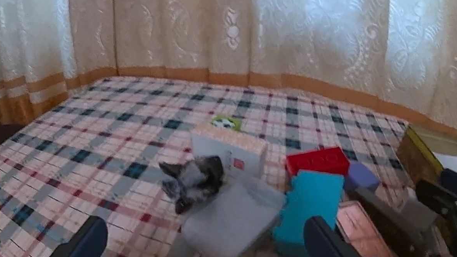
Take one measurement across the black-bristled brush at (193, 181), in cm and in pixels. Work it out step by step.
Actual size ≈ 3.4 cm
Endpoints: (190, 160), (197, 204)
Size in the image = √((197 - 190)² + (204 - 160)²) = 45 px
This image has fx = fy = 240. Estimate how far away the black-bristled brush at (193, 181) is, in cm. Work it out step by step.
Distance = focal length × actual size / size in the image = 240 × 3.4 / 45 = 18.1 cm
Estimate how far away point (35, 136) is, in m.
0.31
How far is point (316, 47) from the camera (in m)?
0.40
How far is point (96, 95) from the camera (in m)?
0.44
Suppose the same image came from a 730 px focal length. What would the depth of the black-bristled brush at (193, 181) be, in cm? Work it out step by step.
Distance = focal length × actual size / size in the image = 730 × 3.4 / 45 = 55.2 cm
